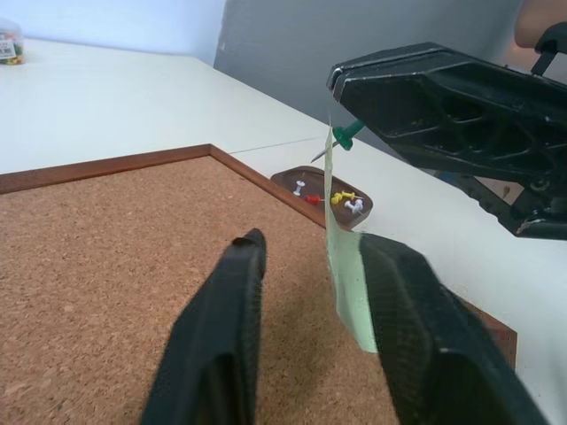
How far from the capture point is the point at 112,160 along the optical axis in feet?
0.84

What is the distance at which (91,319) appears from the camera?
0.472 ft

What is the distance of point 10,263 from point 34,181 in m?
0.07

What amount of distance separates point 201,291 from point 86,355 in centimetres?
8.5

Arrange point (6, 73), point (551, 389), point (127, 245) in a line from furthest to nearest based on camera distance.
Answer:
point (6, 73)
point (551, 389)
point (127, 245)

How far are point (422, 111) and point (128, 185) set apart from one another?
209 millimetres

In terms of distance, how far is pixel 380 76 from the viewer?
0.260 ft

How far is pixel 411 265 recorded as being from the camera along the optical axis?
0.273 ft

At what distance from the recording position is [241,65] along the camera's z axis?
2.718 feet

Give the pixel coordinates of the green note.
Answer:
(347,279)

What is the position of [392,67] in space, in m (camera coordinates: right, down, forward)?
(0.025, -0.035, 0.081)

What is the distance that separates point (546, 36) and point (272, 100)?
0.58 metres

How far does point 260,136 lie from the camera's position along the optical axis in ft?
1.49

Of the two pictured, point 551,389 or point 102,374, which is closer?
point 102,374

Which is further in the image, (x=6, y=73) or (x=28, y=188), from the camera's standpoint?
(x=6, y=73)

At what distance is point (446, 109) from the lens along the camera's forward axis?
0.08 m

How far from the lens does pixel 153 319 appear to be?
0.15 meters

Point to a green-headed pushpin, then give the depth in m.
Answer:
(350, 135), 0.101 m

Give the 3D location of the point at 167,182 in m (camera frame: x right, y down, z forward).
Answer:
(-0.087, -0.024, 0.257)
